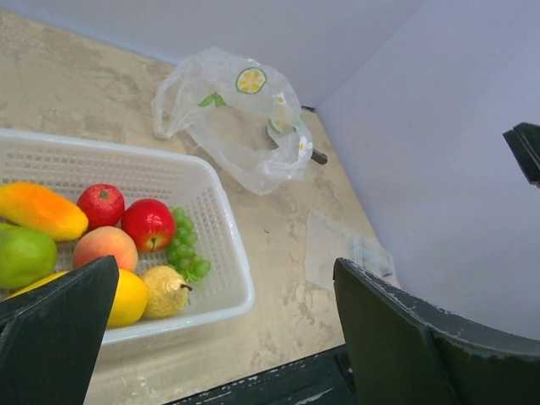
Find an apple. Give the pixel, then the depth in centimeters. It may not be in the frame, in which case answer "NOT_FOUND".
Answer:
(148, 224), 49.7 centimetres
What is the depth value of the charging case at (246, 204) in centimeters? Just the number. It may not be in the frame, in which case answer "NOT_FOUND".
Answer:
NOT_FOUND
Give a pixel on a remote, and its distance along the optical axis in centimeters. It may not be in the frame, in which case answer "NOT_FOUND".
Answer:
NOT_FOUND
